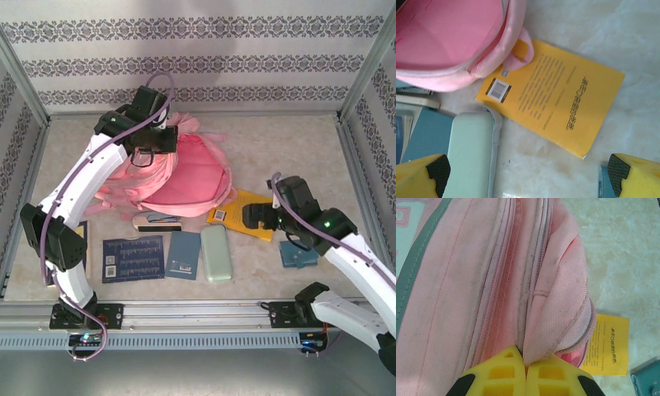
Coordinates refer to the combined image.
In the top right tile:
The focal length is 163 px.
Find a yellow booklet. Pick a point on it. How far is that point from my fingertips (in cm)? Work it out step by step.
Where the fingertips would meet: at (529, 162), depth ≈ 9.3 cm
Yellow booklet: at (557, 97), depth ≈ 26.1 cm
Ahead = object depth - fingertip depth = 26.1 - 9.3 = 16.8 cm
Right of the fingertips ≈ 4.6 cm
Down from the fingertips ≈ -4.0 cm
Total distance = √(ahead² + right² + down²) = √(16.8² + 4.6² + (-4.0)²) = 17.9 cm
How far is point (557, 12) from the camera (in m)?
0.31
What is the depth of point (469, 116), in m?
0.26
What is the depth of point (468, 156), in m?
0.24
